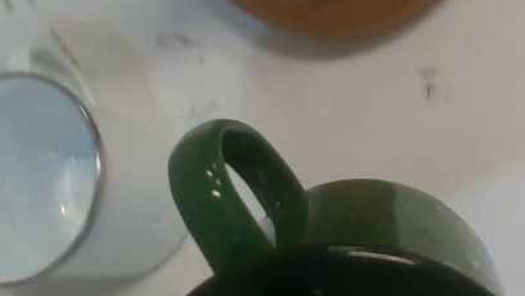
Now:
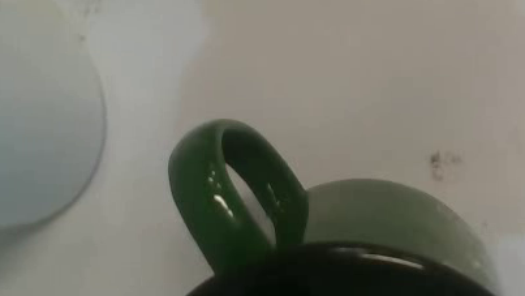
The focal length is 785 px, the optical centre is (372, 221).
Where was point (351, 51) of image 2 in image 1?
[374, 165]
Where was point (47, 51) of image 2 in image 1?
[161, 153]
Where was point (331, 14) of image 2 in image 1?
[362, 139]
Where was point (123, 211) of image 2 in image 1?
[199, 272]
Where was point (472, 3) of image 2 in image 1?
[462, 136]
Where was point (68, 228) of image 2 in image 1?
[157, 283]
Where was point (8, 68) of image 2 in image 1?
[137, 162]
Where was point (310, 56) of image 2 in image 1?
[345, 167]
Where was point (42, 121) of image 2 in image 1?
[154, 201]
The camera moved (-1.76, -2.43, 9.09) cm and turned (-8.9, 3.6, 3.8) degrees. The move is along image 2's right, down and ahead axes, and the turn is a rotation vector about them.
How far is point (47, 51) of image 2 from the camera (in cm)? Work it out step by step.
Match in image 1: (161, 153)
Lens distortion: small
Without the rotation = (161, 153) rotated by (8.9, -3.6, -3.8) degrees = (93, 42)
Disparity in x = 93 − 47 = 46 px
Pixels from centre = 93 − 372 = -279 px
Depth = (focal length × move right − pixels from centre × move ahead) ÷ disparity = (785 × (-1.76) − (-279) × 9.09) ÷ 46 = (-1381.6 − (-2536.11)) ÷ 46 = 1154.51 ÷ 46 = 25.1 cm
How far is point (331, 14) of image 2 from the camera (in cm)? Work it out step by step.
Match in image 1: (362, 139)
Lens distortion: small
Without the rotation = (362, 139) rotated by (8.9, -3.6, -3.8) degrees = (302, 15)
Disparity in x = 302 − 331 = -29 px
Pixels from centre = 302 − 372 = -70 px
Depth = (focal length × move right − pixels from centre × move ahead) ÷ disparity = (785 × (-1.76) − (-70) × 9.09) ÷ (-29) = (-1381.6 − (-636.3)) ÷ (-29) = -745.3 ÷ (-29) = 25.7 cm
